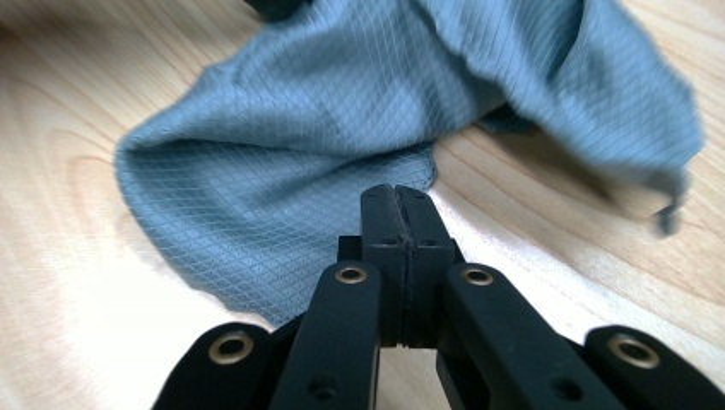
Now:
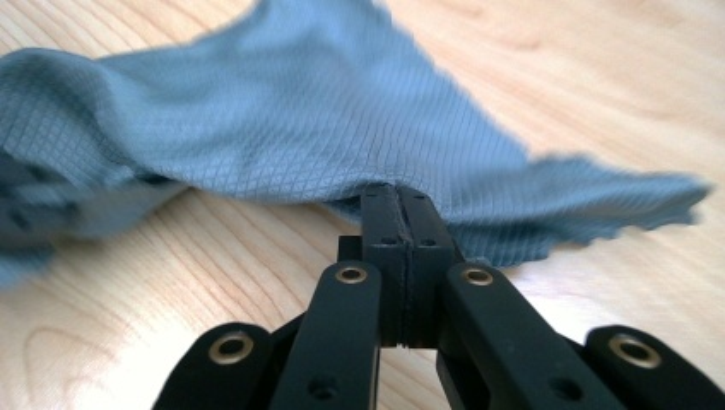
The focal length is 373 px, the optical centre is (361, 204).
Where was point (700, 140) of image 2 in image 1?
out of view
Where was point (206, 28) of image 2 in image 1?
out of view
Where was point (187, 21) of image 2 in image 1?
out of view
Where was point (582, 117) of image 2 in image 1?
[691, 53]
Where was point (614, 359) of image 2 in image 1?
on the gripper
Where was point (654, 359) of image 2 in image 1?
on the gripper
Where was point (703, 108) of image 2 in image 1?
out of view
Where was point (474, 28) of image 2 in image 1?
out of view
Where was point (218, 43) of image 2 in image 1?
out of view
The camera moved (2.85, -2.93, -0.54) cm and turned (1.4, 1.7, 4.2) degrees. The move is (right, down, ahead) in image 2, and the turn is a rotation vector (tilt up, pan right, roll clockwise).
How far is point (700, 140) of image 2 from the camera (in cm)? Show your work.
Match in image 1: out of view, so can't triangulate
Depth ≈ 15.7 cm
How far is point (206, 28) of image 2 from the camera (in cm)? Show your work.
Match in image 1: out of view, so can't triangulate
Depth ≈ 17.9 cm
